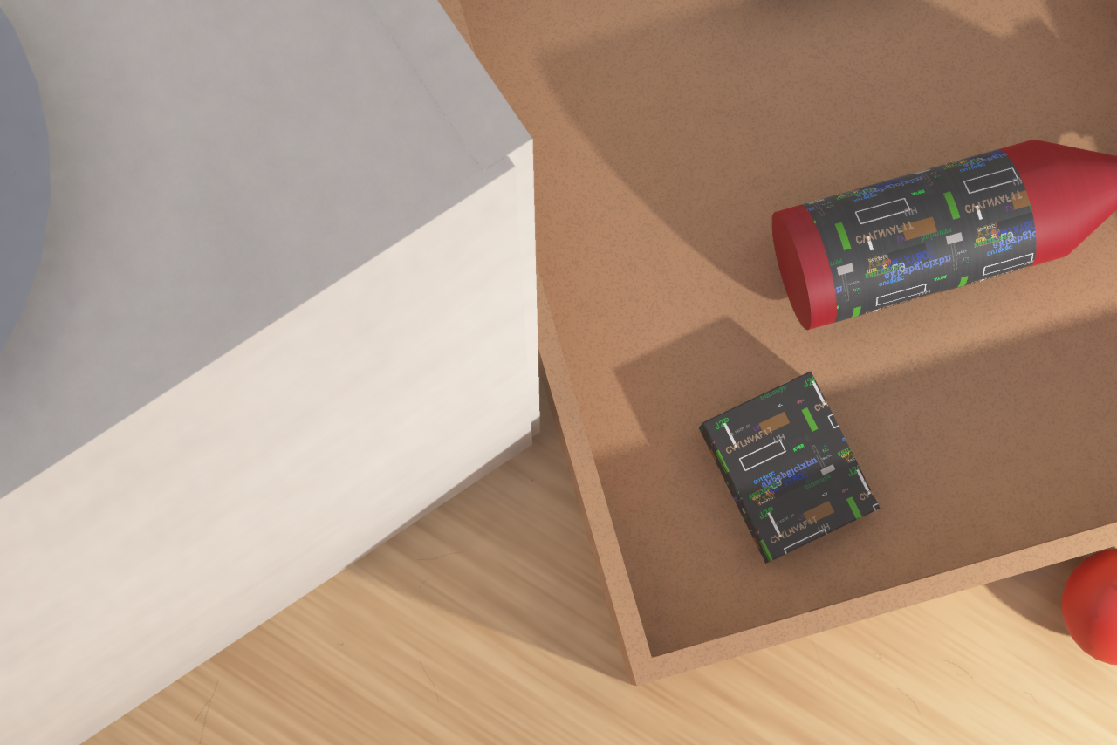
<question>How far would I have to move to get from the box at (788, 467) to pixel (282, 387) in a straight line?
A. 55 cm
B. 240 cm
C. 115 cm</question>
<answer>A. 55 cm</answer>
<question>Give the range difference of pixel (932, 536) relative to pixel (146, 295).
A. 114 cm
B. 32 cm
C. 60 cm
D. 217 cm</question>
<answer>C. 60 cm</answer>
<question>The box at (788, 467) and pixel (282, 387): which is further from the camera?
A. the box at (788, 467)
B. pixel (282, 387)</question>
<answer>A. the box at (788, 467)</answer>
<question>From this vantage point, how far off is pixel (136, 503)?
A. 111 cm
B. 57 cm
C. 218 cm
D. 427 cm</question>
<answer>B. 57 cm</answer>
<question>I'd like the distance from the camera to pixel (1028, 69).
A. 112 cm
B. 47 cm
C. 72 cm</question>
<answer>A. 112 cm</answer>
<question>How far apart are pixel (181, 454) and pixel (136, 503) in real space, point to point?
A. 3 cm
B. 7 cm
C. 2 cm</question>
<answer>A. 3 cm</answer>
